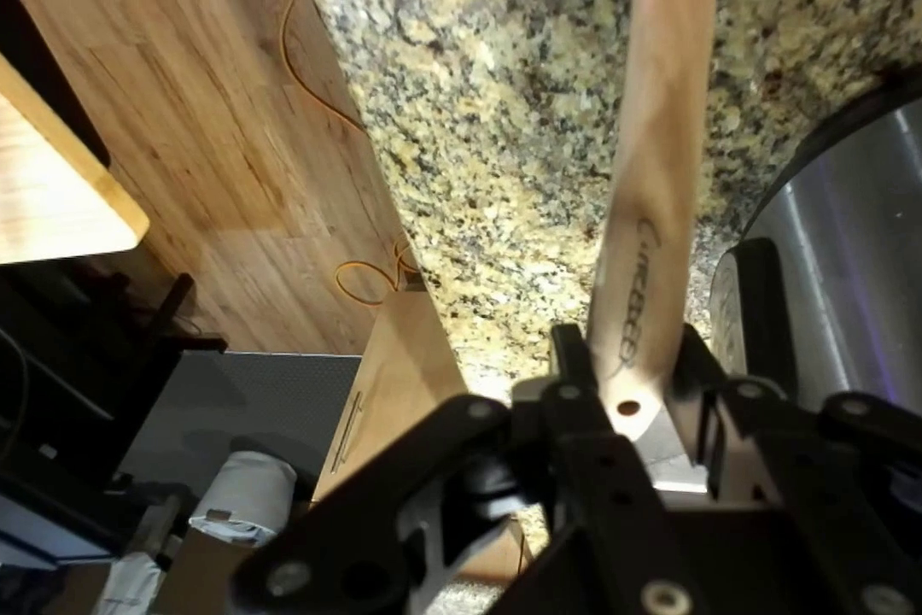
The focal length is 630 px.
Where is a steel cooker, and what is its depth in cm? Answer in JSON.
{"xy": [912, 248], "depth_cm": 21.4}
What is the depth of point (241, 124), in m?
1.492
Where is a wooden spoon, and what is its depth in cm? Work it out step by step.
Location: (656, 171)
Edges: (608, 212), (694, 222)
Size in the image = sqrt((694 - 608)^2 + (222 - 212)^2) = 87 px
Real size ≈ 2.0 cm
Depth = focal length * real size / size in the image = 630 * 2.0 / 87 = 14.5 cm
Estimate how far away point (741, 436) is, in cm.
11.2
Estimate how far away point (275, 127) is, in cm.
148.5
